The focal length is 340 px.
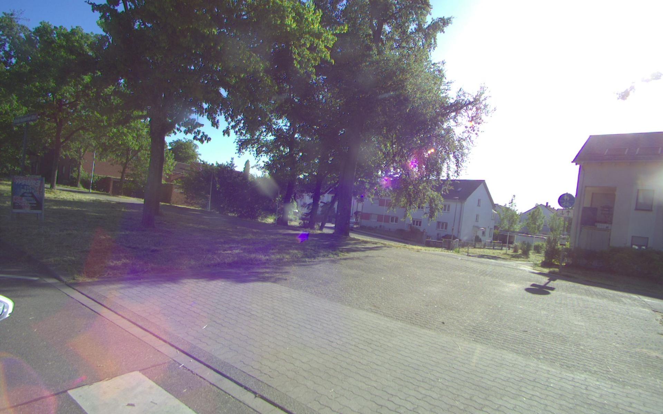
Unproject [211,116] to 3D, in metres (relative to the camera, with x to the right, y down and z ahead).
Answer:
(-3.04, -2.40, 8.53)

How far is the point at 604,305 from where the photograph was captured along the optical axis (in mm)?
8196

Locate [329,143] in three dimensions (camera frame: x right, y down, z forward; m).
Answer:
(-0.18, -4.17, 20.27)

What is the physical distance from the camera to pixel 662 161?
2030cm

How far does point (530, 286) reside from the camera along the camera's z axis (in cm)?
993

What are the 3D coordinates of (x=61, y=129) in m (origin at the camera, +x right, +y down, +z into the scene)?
(-17.77, -5.49, 22.32)

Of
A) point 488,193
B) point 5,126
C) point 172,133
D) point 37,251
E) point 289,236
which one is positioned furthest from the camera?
point 488,193

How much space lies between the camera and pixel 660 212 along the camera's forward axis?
811 inches

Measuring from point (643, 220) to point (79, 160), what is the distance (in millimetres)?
52404

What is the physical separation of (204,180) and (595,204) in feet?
99.3

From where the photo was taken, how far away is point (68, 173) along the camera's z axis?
46573mm

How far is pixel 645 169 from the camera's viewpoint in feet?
69.6

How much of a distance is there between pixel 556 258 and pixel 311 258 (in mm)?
19713

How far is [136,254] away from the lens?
269 inches

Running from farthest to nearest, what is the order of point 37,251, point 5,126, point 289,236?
point 5,126, point 289,236, point 37,251

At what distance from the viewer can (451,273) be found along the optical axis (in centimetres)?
1047

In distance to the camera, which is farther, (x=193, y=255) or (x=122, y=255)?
(x=193, y=255)

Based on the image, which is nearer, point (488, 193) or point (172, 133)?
point (172, 133)

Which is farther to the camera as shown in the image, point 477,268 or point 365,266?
point 477,268

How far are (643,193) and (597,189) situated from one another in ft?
9.23

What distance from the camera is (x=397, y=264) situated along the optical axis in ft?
35.9

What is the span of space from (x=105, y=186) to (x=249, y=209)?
2507cm

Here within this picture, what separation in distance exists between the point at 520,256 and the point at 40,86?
44.2m
